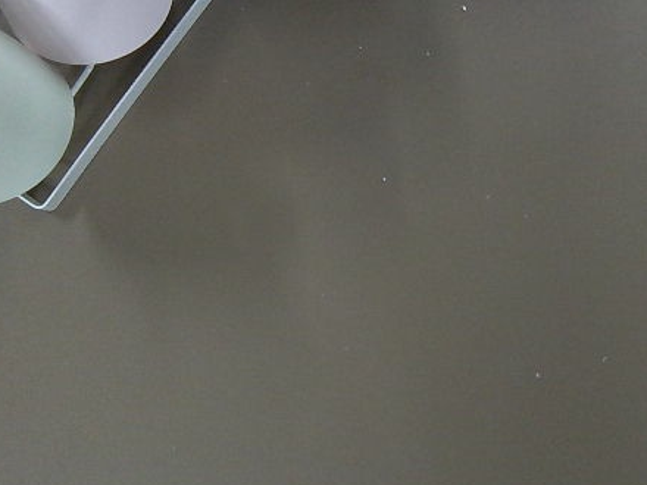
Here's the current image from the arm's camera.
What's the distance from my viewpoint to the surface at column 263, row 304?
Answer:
14.7 inches
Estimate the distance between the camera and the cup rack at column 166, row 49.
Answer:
14.7 inches
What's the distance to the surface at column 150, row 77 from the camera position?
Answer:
14.8 inches
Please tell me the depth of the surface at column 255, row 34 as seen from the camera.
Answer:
14.8 inches
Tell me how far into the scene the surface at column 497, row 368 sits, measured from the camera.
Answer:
14.5 inches
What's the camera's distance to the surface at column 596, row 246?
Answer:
14.4 inches
